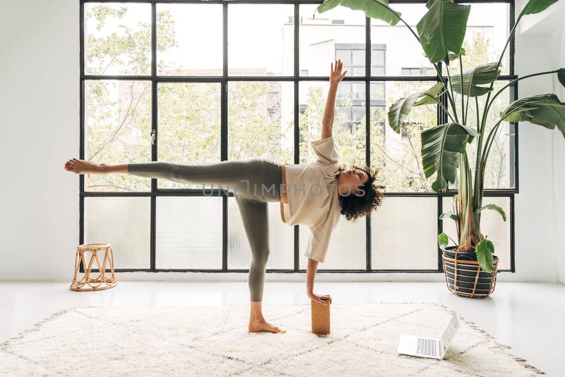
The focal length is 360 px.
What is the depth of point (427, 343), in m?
1.947
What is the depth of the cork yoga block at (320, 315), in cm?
218.0
